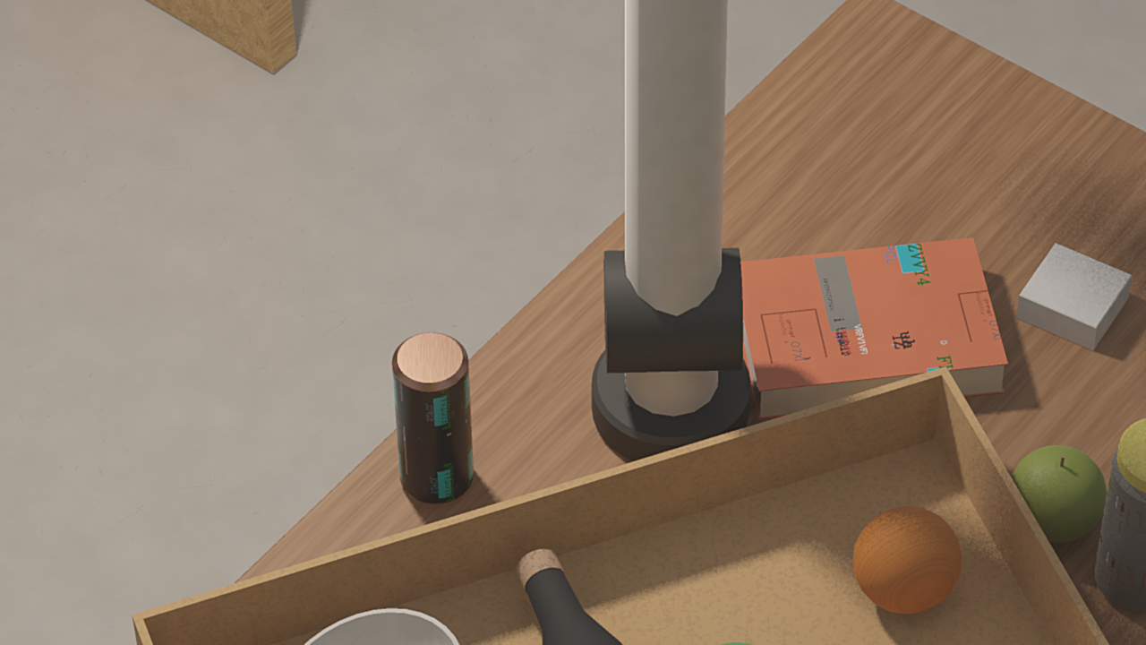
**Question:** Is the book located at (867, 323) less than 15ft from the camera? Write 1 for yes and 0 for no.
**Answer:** 1

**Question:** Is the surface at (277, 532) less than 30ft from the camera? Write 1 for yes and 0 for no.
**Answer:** 1

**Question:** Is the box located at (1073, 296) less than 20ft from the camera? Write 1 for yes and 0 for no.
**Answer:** 1

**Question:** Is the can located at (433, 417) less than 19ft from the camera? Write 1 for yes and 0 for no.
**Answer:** 1

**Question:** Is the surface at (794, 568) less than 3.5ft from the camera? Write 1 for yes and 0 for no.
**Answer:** 0

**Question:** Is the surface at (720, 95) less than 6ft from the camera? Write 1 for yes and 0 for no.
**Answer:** 0

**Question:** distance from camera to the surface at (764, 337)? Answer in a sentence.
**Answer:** Its depth is about 8.8ft.

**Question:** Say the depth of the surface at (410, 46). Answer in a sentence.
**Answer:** The surface at (410, 46) sits about 12.6ft away.

